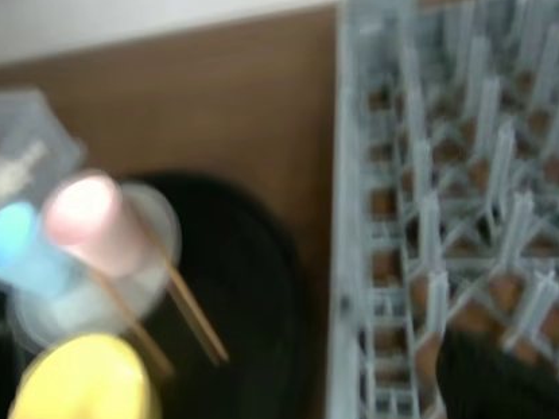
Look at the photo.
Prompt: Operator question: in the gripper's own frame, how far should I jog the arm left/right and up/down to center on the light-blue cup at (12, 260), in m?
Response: It's 0.194 m left and 0.154 m down.

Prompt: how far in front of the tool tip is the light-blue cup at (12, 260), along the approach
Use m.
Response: 0.255 m more.

